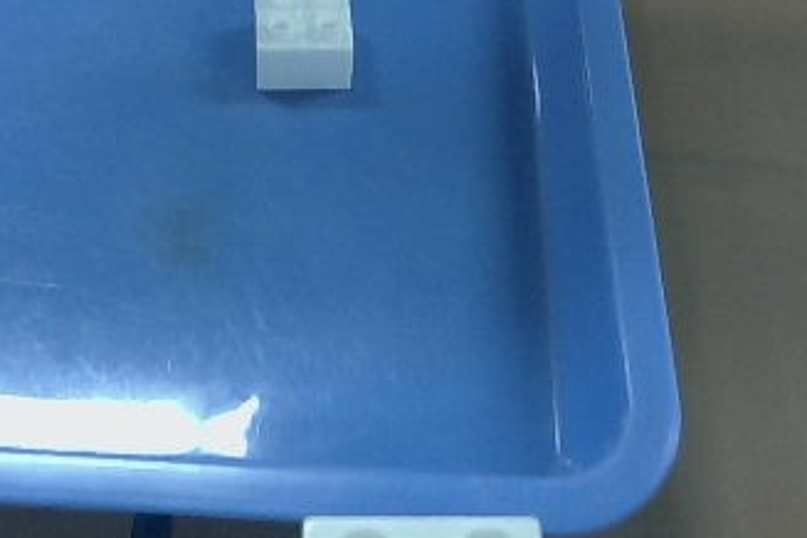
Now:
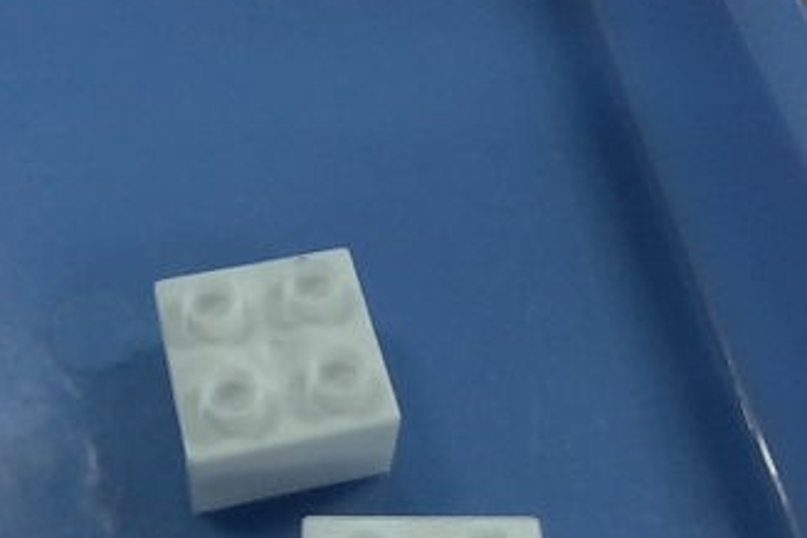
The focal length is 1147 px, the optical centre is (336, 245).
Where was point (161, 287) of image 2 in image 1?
out of view
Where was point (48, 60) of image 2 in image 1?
out of view
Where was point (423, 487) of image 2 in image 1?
[364, 97]
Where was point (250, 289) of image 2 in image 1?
out of view
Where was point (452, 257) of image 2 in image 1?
[405, 12]
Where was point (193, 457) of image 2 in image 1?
[259, 48]
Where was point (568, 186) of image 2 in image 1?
out of view
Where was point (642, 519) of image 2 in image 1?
[465, 124]
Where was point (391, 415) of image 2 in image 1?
[349, 46]
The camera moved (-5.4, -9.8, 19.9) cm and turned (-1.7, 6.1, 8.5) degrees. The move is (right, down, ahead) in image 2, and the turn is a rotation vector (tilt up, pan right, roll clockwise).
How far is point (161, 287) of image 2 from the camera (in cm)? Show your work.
Same point in image 1: out of view, so can't triangulate
Depth by eye ≈ 17.9 cm
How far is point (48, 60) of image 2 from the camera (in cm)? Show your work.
Same point in image 1: out of view, so can't triangulate
Depth by eye ≈ 23.0 cm
